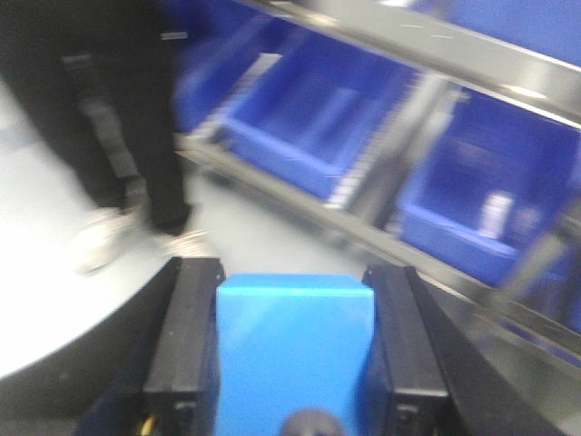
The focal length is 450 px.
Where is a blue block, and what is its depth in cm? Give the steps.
Position in the image: (295, 333)
Opposite edges: (219, 354), (366, 356)
Apparent size = √((366 − 219)² + (356 − 354)²) = 147 px
True size ≈ 3.2 cm
Distance = focal length × true size ÷ apparent size = 450 × 3.2 ÷ 147 = 9.8 cm
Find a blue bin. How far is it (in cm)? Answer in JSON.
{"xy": [491, 185], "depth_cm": 116.3}
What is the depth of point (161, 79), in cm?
95.6
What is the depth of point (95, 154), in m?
1.179
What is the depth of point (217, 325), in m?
0.099
